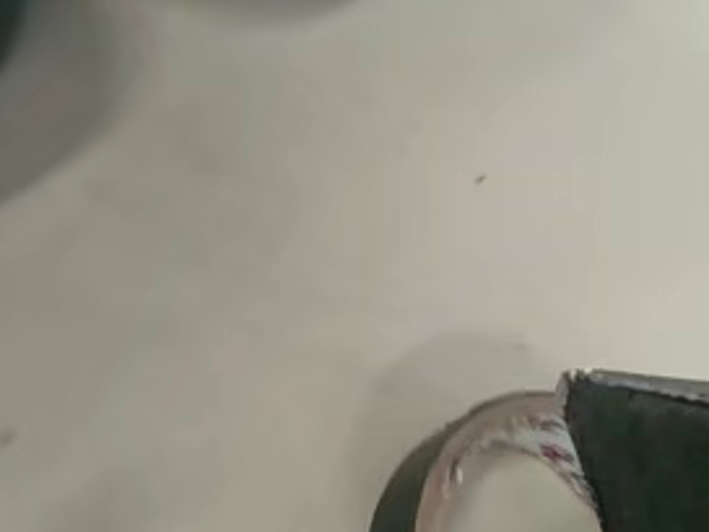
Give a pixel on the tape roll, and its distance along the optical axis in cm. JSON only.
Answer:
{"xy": [479, 530], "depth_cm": 18.3}

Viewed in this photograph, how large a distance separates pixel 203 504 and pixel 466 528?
0.047 meters

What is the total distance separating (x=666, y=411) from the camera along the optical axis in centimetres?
9.1

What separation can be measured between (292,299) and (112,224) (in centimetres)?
3.6

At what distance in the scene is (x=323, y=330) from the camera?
0.192 metres

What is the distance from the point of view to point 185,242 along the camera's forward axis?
18.9 centimetres

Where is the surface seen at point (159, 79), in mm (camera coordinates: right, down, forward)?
(-38, -36, 201)

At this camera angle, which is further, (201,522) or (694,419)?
(201,522)

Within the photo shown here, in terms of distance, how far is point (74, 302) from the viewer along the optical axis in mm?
176

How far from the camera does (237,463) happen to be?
0.577ft

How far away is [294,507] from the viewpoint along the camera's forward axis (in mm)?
176

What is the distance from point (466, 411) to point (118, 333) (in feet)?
0.216

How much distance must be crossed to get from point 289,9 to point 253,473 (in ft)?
0.323

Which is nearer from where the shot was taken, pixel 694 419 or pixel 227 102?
pixel 694 419

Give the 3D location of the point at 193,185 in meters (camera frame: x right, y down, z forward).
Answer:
(-0.031, -0.015, 0.195)

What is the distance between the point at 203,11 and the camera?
0.211 metres

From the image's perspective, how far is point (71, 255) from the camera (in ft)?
0.592
